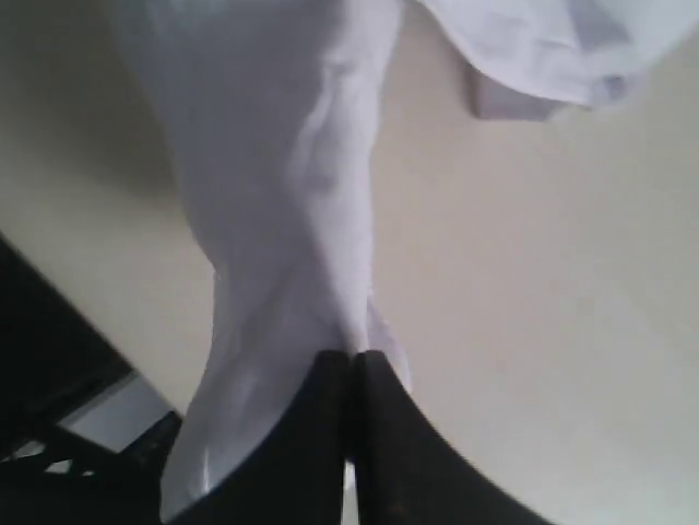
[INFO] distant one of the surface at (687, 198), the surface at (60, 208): the surface at (687, 198)
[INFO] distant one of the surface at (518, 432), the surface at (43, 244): the surface at (518, 432)
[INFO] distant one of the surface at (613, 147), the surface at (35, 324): the surface at (613, 147)
